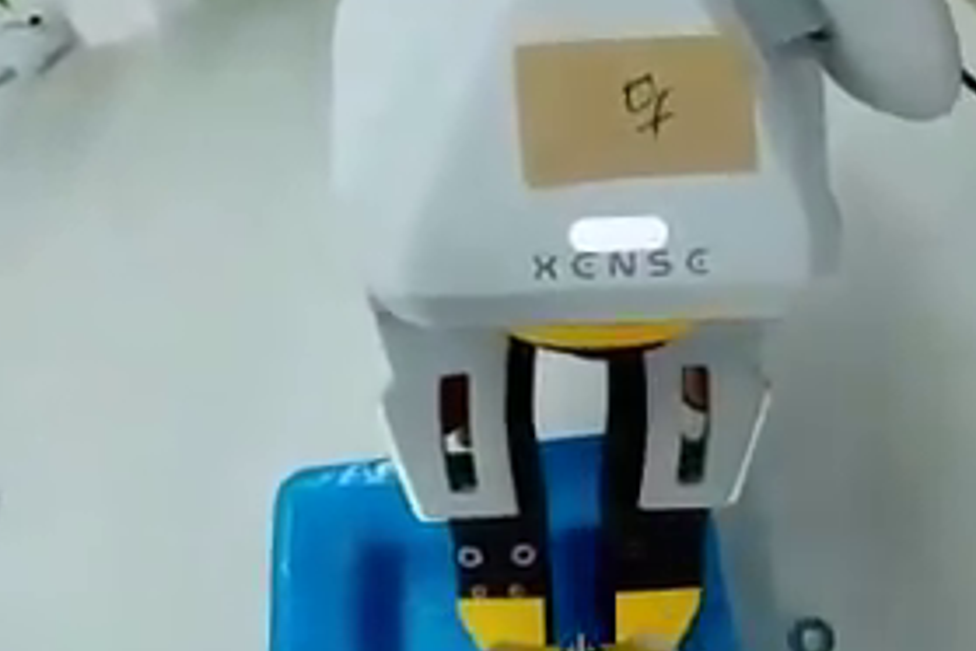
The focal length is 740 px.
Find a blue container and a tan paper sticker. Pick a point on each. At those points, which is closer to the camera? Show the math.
Blue container: pixel (362, 572), depth ≈ 22.8 cm
Tan paper sticker: pixel (641, 103), depth ≈ 7.5 cm
Comparison: 7.5 < 22.8
Answer: tan paper sticker
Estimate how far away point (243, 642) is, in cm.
22.1
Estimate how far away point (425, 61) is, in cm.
8.1
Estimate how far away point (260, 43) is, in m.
0.449
